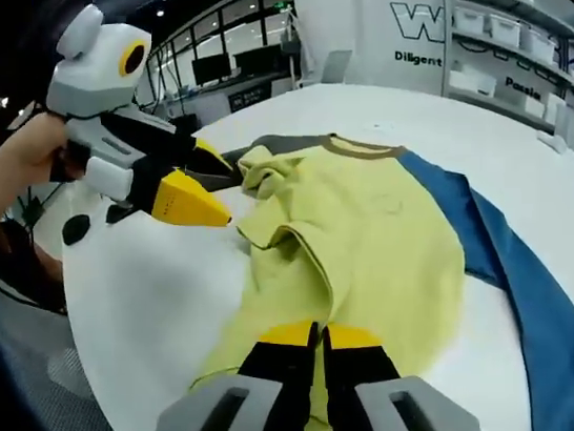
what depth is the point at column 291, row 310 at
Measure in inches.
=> 5.4 inches
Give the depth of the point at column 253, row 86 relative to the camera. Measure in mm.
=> 1982 millimetres
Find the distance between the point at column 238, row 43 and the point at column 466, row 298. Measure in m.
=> 4.392 metres
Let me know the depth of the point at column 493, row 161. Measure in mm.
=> 256 millimetres
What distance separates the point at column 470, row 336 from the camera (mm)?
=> 98 millimetres
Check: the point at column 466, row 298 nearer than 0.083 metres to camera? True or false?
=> false
